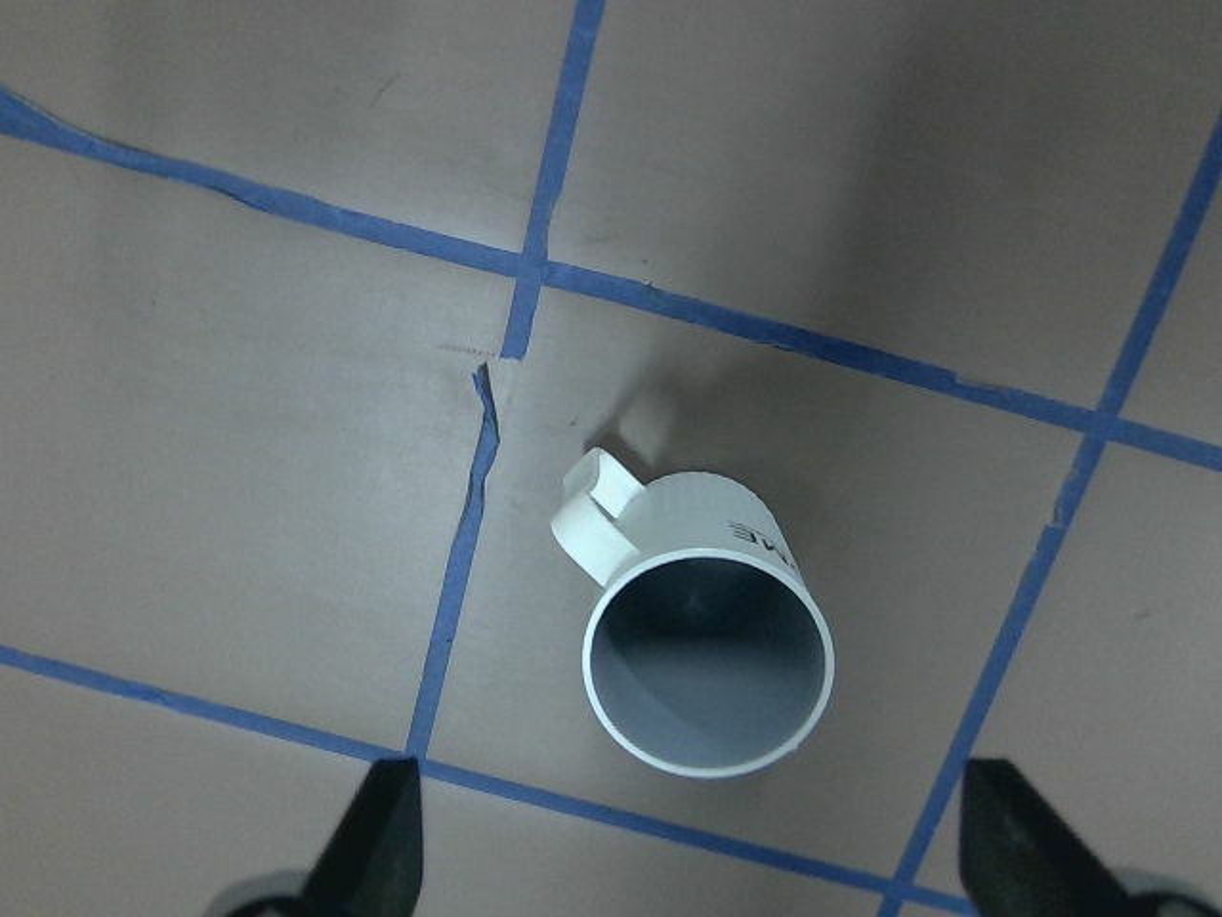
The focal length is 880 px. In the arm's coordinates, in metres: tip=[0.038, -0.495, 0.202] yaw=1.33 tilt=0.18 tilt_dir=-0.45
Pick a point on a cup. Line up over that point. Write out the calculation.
Cup: at (707, 650)
Going straight down, the gripper lands at: (665, 457)
Gap right in the picture ≈ 0.018 m
Gap up in the picture ≈ -0.079 m
Picture right, in the arm's axes = (cos(yaw), sin(yaw)) = (cos(1.33), sin(1.33)) = (0.238, 0.971)
Picture up, in the arm's axes = (-sin(yaw), cos(yaw)) = (-0.971, 0.238)
Move = gap right · picture right + gap up · picture up = 0.018 · (0.238, 0.971) + (-0.079) · (-0.971, 0.238) = (0.081, -0.001) m
New position = tip + move = (0.038, -0.495) + (0.081, -0.001) = (0.119, -0.496) m
Length of the move = √(0.081² + (-0.001)²) = 0.081 m
Lined up to begin with (within 0.02 m)? 0.081 ≥ 0.02, so no
